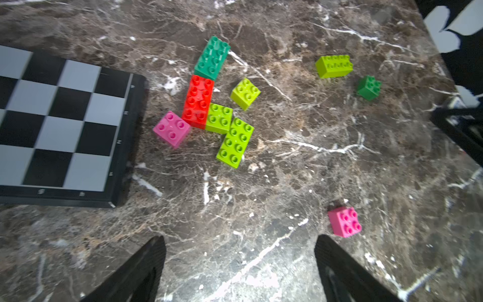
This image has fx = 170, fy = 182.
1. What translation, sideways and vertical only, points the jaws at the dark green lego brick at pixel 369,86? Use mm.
Shift it 254 mm to the right and 38 mm up.
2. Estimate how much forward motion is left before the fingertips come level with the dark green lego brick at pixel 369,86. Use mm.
Around 274 mm to go.
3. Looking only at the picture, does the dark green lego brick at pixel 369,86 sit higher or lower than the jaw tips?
The dark green lego brick at pixel 369,86 is higher in the picture.
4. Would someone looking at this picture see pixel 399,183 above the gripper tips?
Yes.
